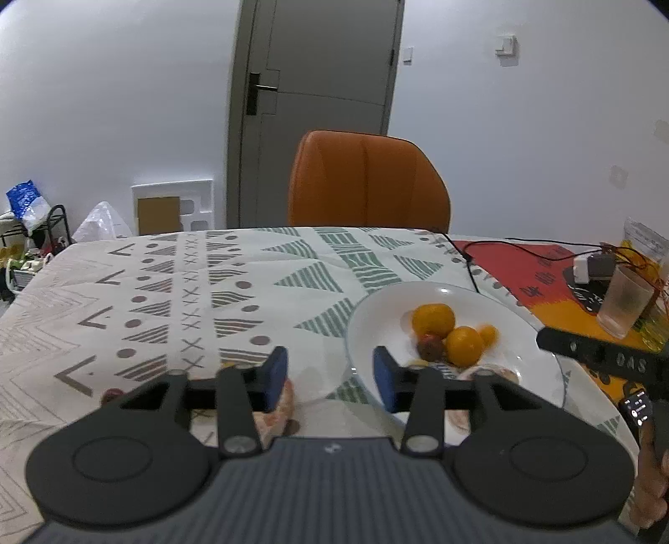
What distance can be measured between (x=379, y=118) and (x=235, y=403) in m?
1.827

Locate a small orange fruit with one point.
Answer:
(488, 335)

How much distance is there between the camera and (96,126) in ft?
3.677

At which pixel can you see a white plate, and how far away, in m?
(523, 335), 0.276 m

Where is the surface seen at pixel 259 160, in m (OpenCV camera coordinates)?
(-0.387, -0.632, 1.533)

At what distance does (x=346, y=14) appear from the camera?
1228 millimetres

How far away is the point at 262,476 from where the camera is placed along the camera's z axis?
49mm

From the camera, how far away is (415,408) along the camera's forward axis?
7.5 cm

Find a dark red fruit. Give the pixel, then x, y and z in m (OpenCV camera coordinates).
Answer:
[431,347], at (0.088, 0.061, 0.261)

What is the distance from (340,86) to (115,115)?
1.217m

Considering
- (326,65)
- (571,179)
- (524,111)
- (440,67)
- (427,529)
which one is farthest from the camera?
(326,65)

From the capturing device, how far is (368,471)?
0.051 m

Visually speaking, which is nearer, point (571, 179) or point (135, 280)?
point (135, 280)

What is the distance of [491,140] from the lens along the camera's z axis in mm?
959

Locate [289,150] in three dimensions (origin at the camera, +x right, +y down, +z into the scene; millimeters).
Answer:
(-228, -688, 1558)

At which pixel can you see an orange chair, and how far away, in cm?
(368, 183), 80.9 cm

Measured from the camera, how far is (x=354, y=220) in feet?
2.627

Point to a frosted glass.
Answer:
(625, 307)

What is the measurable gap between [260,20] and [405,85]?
85.1 cm

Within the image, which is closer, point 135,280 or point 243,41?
point 135,280

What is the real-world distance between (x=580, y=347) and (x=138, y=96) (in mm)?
1795

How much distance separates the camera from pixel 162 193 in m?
1.416

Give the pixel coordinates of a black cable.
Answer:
(468, 259)
